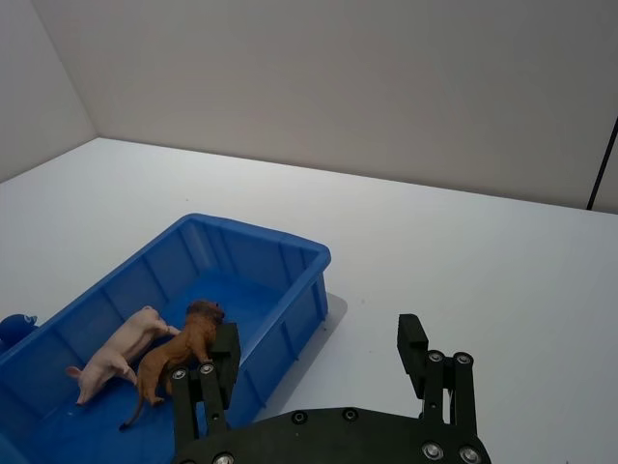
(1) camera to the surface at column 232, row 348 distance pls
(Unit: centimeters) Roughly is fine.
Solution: 16 cm.
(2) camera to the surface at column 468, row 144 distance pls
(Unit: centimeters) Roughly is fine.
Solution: I'd estimate 45 cm.
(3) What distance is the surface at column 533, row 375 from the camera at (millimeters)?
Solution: The camera is 282 mm from the surface at column 533, row 375.
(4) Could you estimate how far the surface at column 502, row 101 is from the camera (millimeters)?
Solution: The surface at column 502, row 101 sits about 404 mm away.
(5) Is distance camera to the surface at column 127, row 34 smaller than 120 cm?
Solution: Yes.
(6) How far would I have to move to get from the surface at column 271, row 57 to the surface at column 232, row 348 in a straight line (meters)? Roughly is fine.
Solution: It comes to 0.47 m.
